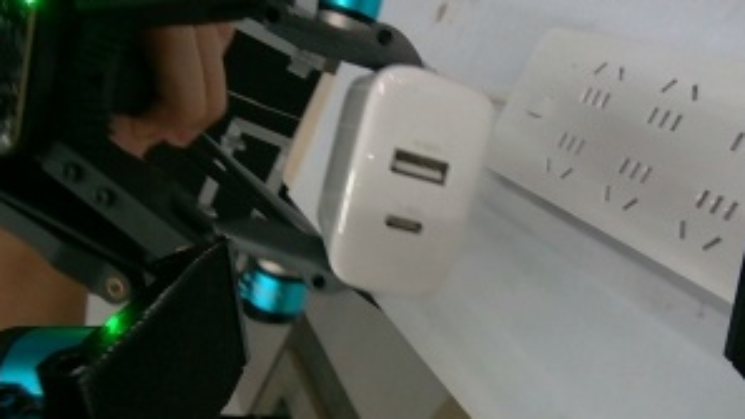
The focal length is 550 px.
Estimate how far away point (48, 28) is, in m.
0.129
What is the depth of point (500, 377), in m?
0.312
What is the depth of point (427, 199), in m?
0.128
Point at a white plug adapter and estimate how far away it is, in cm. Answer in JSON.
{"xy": [417, 119], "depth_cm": 12.2}
